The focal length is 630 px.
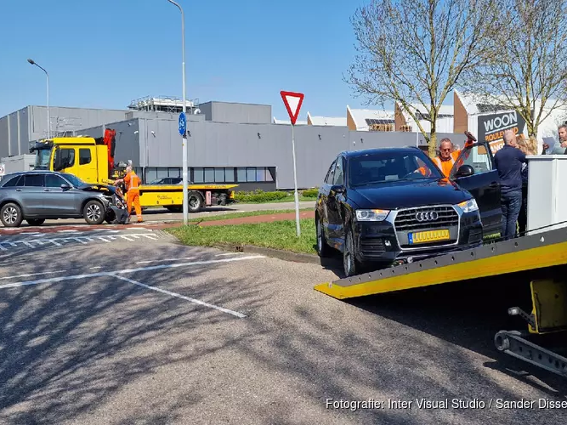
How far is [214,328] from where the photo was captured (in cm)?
661

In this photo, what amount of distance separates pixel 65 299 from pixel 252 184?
1737 inches

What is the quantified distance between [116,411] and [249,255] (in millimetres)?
7794

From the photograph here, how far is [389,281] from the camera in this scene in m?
6.27

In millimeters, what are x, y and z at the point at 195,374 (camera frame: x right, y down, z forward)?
(-707, 1309, 5137)

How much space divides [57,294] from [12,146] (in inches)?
2990

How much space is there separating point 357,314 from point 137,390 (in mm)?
2983

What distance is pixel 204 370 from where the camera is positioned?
206 inches

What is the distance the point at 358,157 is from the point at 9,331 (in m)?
5.30

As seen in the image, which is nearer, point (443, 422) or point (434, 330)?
point (443, 422)

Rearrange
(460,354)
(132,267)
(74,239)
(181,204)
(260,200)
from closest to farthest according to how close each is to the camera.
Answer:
(460,354) < (132,267) < (74,239) < (181,204) < (260,200)

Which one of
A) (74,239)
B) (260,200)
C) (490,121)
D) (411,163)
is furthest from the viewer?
(260,200)

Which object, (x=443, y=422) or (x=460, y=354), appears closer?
(x=443, y=422)

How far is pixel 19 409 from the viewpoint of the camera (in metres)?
4.49

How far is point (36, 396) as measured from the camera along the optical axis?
187 inches

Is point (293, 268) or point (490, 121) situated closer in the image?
point (293, 268)

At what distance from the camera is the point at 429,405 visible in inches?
170

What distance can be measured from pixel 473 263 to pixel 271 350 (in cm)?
198

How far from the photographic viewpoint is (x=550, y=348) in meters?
4.55

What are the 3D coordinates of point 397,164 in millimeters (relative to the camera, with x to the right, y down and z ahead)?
(1658, -699, 9202)

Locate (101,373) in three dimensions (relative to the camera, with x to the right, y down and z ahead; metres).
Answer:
(-1.50, 1.33, 5.25)

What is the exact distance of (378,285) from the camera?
654 centimetres

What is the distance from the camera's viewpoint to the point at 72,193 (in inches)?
818
